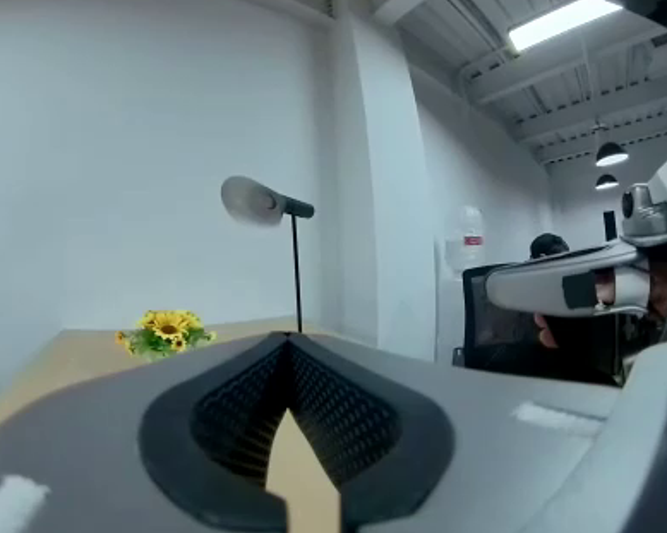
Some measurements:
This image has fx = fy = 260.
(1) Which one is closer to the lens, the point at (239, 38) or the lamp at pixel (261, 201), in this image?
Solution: The lamp at pixel (261, 201)
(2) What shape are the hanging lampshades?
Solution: Like domes
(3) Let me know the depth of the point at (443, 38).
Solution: Around 2.04 metres
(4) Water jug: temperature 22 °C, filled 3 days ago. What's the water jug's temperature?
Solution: 22 °C
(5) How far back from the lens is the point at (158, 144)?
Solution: Around 0.83 metres
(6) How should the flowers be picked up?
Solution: Gently, without crushing the petals
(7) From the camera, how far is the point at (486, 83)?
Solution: Around 2.73 metres
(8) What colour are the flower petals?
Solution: The petals are yellow.
